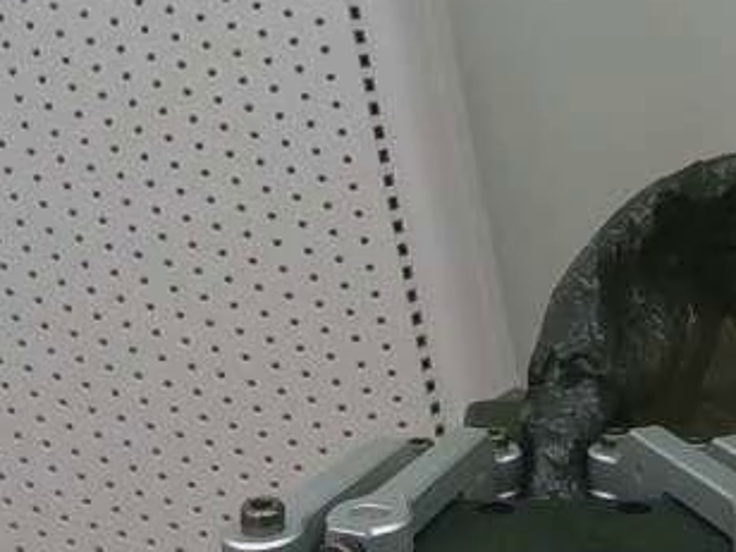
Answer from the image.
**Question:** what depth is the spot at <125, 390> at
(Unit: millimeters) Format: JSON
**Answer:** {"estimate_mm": 601}

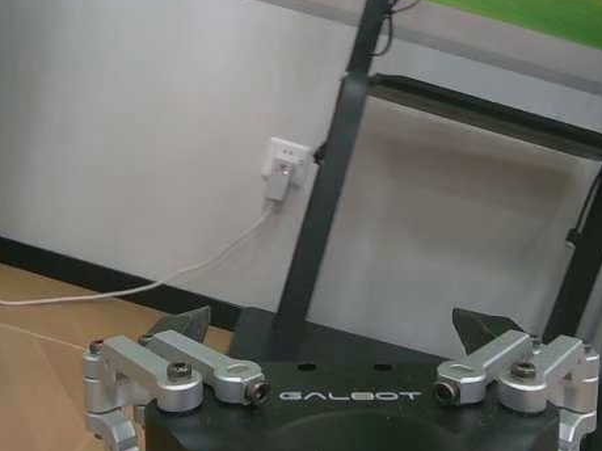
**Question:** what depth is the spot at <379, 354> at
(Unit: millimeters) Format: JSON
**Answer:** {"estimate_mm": 1041}

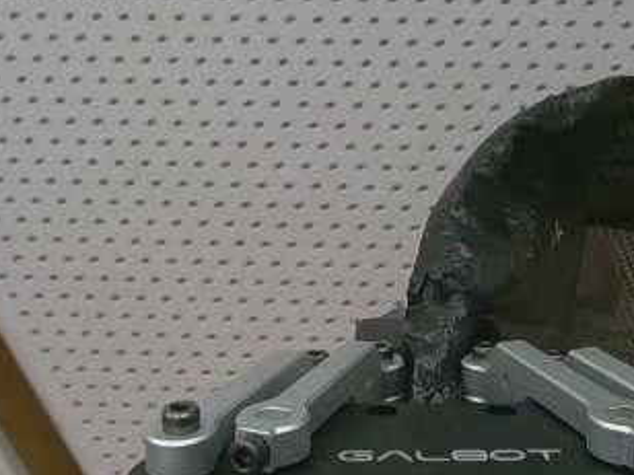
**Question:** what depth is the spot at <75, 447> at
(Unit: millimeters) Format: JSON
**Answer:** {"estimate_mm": 660}

